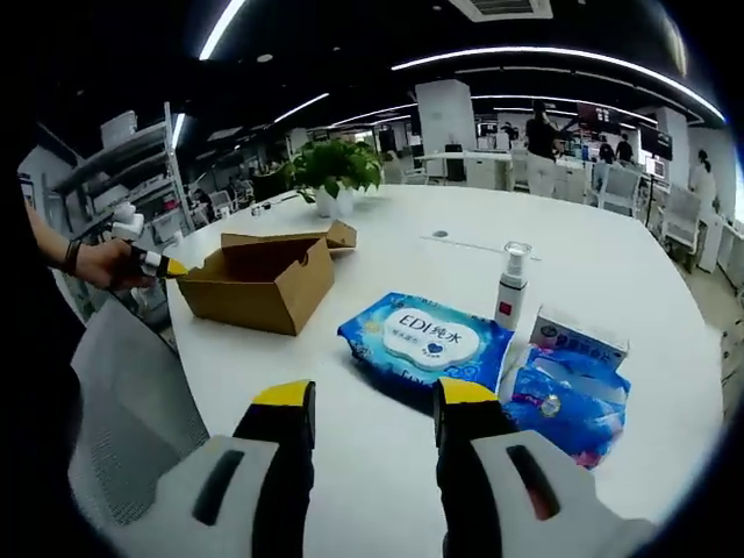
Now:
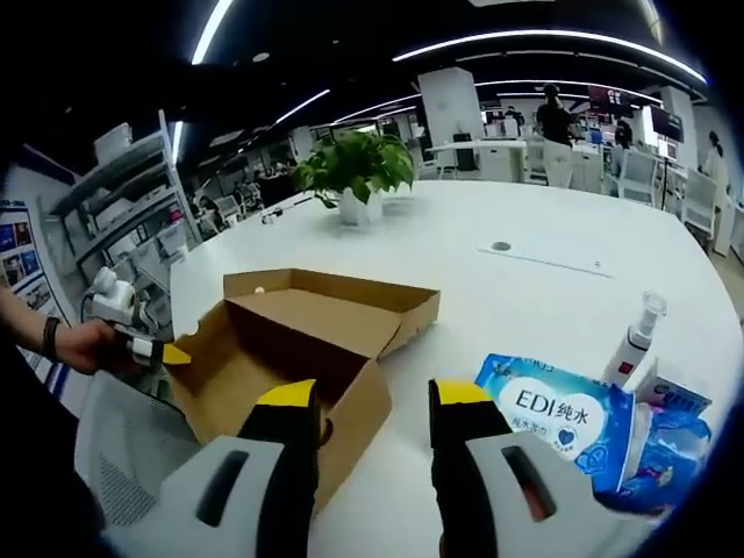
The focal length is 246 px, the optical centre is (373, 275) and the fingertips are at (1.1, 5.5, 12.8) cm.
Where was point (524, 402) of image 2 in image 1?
[405, 322]
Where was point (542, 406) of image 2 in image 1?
[419, 325]
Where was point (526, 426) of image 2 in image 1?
[402, 336]
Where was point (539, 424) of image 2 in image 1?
[413, 336]
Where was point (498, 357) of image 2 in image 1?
[396, 295]
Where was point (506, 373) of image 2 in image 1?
[399, 306]
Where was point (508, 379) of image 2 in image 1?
[399, 309]
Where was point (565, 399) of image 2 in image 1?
[442, 324]
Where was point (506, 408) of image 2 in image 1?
[390, 325]
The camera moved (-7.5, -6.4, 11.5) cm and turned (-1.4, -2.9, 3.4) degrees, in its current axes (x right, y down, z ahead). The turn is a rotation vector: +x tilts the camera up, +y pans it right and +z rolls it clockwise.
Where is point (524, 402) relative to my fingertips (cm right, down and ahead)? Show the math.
Match in image 1: (405, 322)
Lens distortion: too large to triangulate
Estimated depth ≈ 15.9 cm
Right of the camera ≈ 12.9 cm
Down from the camera ≈ 10.9 cm
Offset = (right, down, depth) - fingertips = (12.9, 10.9, 15.9) - (1.1, 5.5, 12.8) = (11.8, 5.4, 3.1) cm
Between the fingers? no
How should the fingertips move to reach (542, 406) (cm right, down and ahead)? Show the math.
Match in image 1: (419, 325)
Lens distortion: too large to triangulate
Estimated depth ≈ 14.9 cm
Right of the camera ≈ 14.4 cm
Down from the camera ≈ 11.2 cm
Offset = (right, down, depth) - fingertips = (14.4, 11.2, 14.9) - (1.1, 5.5, 12.8) = (13.3, 5.7, 2.1) cm
Between the fingers? no
